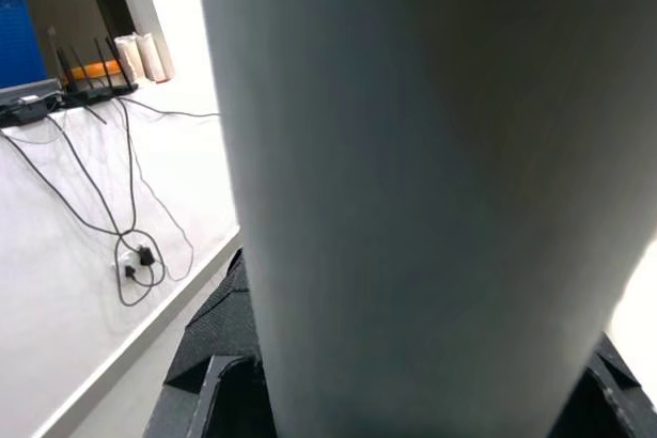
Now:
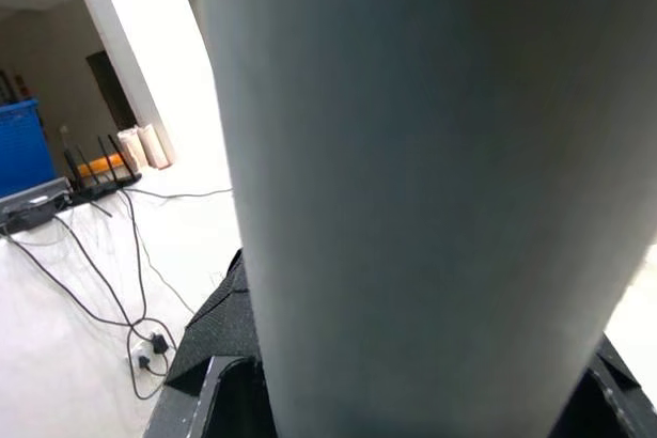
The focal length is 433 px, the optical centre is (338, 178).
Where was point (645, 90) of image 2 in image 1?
out of view
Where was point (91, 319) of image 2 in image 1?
[80, 224]
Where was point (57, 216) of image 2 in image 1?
[49, 116]
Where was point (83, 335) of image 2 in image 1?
[72, 239]
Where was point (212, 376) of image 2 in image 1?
on the gripper
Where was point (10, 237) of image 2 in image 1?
[0, 131]
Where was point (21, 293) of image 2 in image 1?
[12, 189]
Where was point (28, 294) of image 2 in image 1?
[18, 191]
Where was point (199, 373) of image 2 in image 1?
on the gripper
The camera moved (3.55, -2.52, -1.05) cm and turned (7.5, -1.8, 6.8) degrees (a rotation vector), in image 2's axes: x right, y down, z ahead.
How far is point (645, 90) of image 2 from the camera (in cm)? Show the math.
Same point in image 1: out of view, so can't triangulate
Depth by eye ≈ 4.2 cm
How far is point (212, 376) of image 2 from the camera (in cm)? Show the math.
Same point in image 1: it moves with the camera, so can't triangulate
Depth by eye ≈ 6.0 cm
